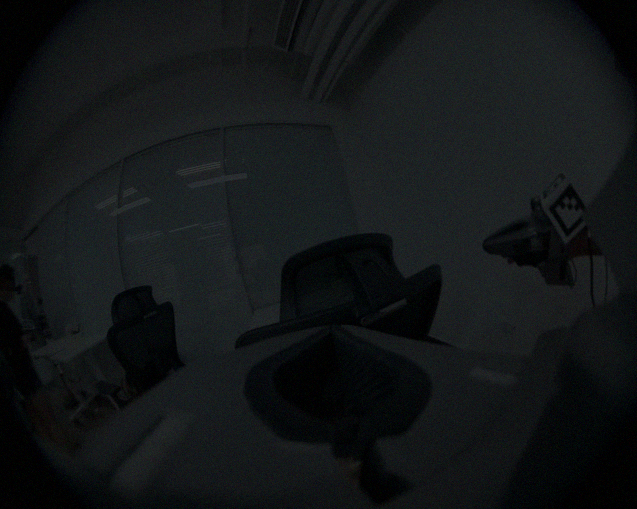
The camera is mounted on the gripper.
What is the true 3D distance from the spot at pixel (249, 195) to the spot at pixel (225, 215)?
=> 0.243 metres
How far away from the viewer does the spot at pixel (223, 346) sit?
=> 1.023 metres
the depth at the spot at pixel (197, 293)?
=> 0.978 metres
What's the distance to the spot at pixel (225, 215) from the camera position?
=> 1.044 metres
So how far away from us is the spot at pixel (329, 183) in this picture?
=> 1.301 metres
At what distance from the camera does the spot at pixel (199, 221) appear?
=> 0.981 metres
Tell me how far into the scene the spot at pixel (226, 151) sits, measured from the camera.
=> 1.024 metres
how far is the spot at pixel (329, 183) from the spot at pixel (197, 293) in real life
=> 1.397 metres
